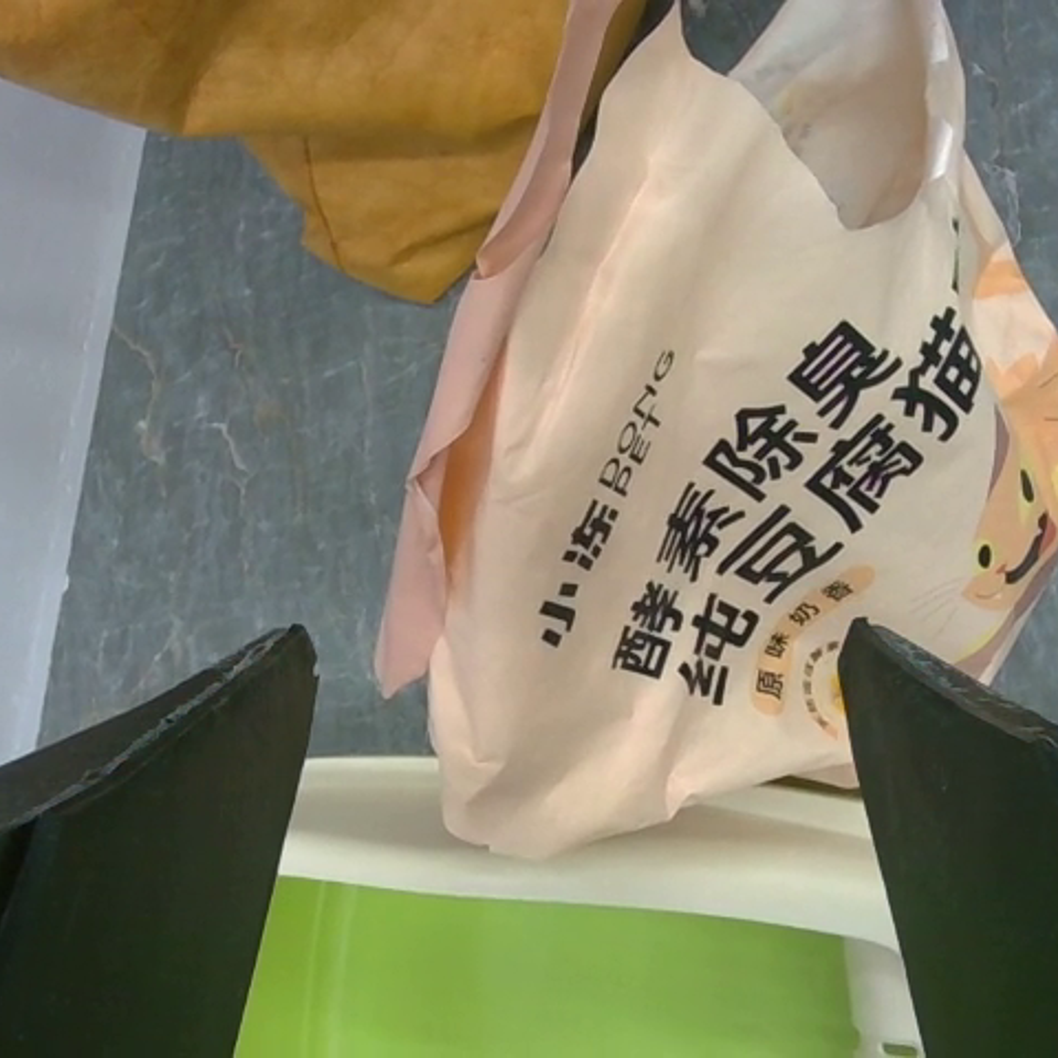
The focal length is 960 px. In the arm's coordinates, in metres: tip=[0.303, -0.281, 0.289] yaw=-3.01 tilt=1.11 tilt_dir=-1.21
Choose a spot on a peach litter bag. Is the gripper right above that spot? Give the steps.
Peach litter bag: at (748, 457)
Where the gripper would land: (784, 676)
Error right in the image ~ 0.005 m (measured in the arm's xy plane; from this camera angle, the point appears left of the landing spot)
Error up in the image ~ 0.052 m
Image right, in the arm's axes = (cos(yaw), sin(yaw)) = (cos(-3.01), sin(-3.01)) = (-0.991, -0.131)
Image up, in the arm's axes = (-sin(yaw), cos(yaw)) = (0.131, -0.991)
Move = error right * image right + error up * image up = 0.005 * (-0.991, -0.131) + 0.052 * (0.131, -0.991) = (0.002, -0.052) m
New position = tip + move = (0.303, -0.281) + (0.002, -0.052) = (0.305, -0.333) m
Distance to move = sqrt(0.002**2 + (-0.052)**2) = 0.052 m
Lined up (within 0.02 m)? 0.052 >= 0.02, so no
